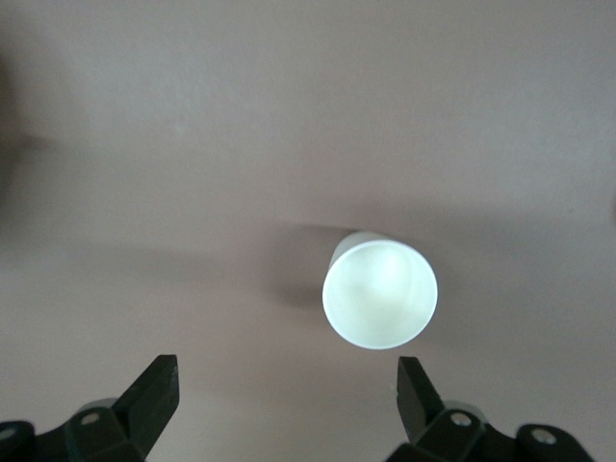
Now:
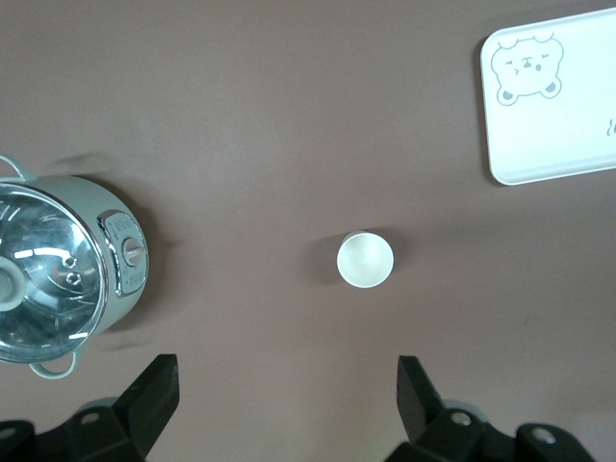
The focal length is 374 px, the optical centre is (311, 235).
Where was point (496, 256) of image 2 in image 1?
[579, 350]
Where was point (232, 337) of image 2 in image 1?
[100, 338]
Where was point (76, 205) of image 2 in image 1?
out of view
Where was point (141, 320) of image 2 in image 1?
out of view
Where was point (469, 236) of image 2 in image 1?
[551, 303]
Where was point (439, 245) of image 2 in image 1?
[497, 303]
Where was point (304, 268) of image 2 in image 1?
[261, 264]
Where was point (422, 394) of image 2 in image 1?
on the gripper
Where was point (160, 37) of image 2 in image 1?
out of view
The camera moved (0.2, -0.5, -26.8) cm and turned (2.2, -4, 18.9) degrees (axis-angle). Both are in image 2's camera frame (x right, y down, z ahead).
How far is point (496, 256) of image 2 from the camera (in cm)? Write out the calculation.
Match in image 1: (579, 350)
Lens distortion: small
Without the rotation = (579, 350) rotated by (-2.2, 4, -18.9) degrees = (650, 269)
Parallax in x = 650 - 496 = 154 px
Pixels from centre = 650 - 311 = 339 px
Depth = (focal length * move right - pixels from centre * move ahead) / parallax = (374 * 0.2 - 339 * (-26.8)) / 154 = (74.8 - (-9085.2)) / 154 = 9160 / 154 = 59.5 cm
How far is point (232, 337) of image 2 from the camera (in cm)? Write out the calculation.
Match in image 1: (100, 338)
Lens distortion: small
Without the rotation = (100, 338) rotated by (-2.2, 4, -18.9) degrees = (176, 408)
Parallax in y = 408 - 337 = 71 px
Pixels from centre = 408 - 235 = 173 px
Depth = (focal length * move down - pixels from centre * move ahead) / parallax = (374 * (-0.5) - 173 * (-26.8)) / 71 = (-187 - (-4636.4)) / 71 = 4449.4 / 71 = 62.7 cm
